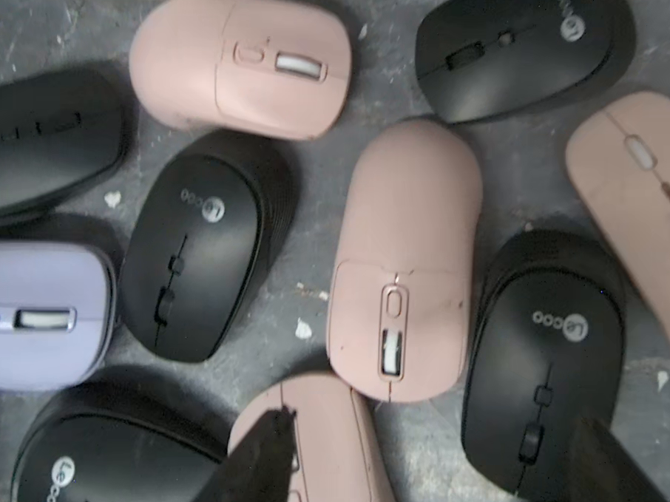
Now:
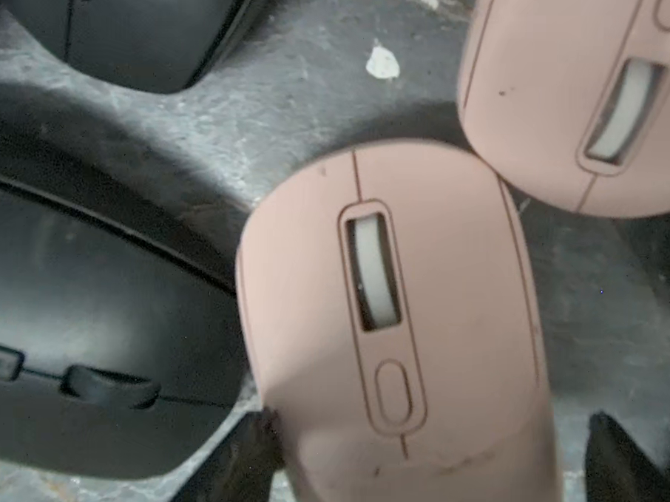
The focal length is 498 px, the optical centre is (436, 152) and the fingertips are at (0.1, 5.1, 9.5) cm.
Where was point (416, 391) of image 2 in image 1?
out of view
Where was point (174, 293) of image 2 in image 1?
[197, 468]
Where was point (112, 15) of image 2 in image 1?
[175, 331]
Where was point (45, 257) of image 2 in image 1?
[140, 455]
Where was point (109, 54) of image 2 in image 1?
[173, 347]
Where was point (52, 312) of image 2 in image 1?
[141, 484]
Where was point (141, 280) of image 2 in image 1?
[183, 462]
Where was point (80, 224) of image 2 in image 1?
[156, 435]
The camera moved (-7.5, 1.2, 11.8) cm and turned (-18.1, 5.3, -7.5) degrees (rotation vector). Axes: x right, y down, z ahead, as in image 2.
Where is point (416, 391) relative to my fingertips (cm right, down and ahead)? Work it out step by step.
In image 1: out of view, so can't triangulate
Estimated depth ≈ 7.4 cm
Right of the camera ≈ -0.3 cm
Down from the camera ≈ 3.3 cm
Offset = (right, down, depth) - fingertips = (-0.3, 3.3, 7.4) - (0.1, 5.1, 9.5) = (-0.4, -1.8, -2.1) cm
Would the fingertips close on that exact spot? no
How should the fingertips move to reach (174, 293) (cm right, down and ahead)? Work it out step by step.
In image 1: (197, 468)
Lens distortion: small, but non-square pixels can throw off triangulation
Estimated depth ≈ 10.2 cm
Right of the camera ≈ -5.4 cm
Down from the camera ≈ 2.7 cm
Offset = (right, down, depth) - fingertips = (-5.4, 2.7, 10.2) - (0.1, 5.1, 9.5) = (-5.5, -2.4, 0.7) cm
Would the fingertips close on that exact spot? no
